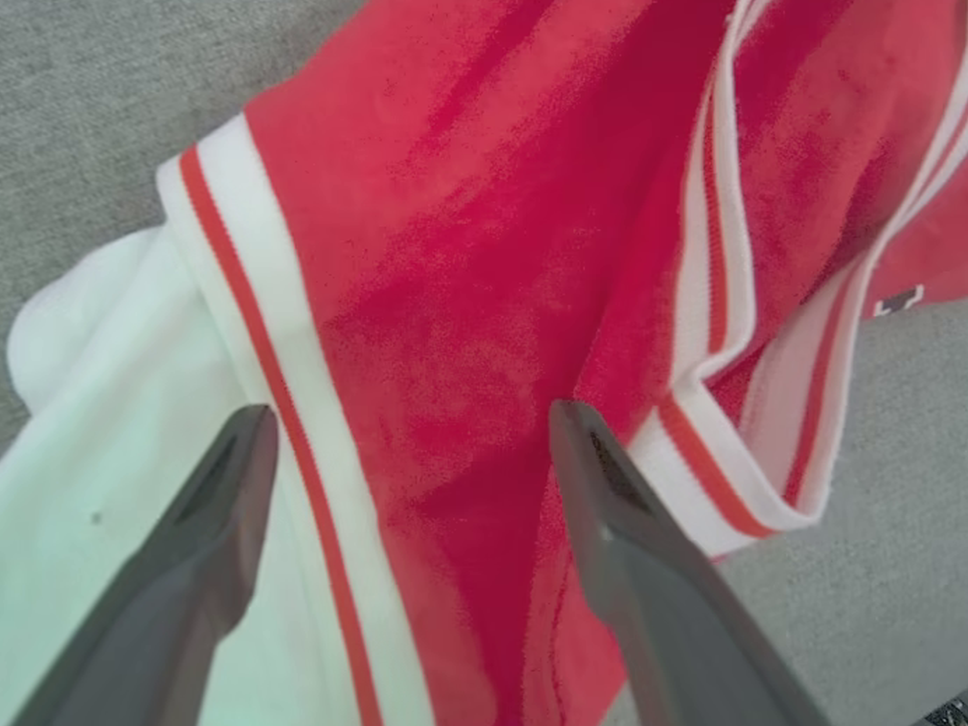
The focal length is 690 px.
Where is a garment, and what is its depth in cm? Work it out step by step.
Location: (760, 77)
Edges: (297, 74), (781, 530)
Size in pixels = sqrt((781 - 297)^2 + (530 - 74)^2) = 665 px
Physical size ≈ 12.7 cm
Depth = focal length * physical size / size in pixels = 690 * 12.7 / 665 = 13.2 cm
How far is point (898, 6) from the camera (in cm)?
13.4
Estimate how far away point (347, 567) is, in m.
0.151
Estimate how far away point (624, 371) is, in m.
0.143
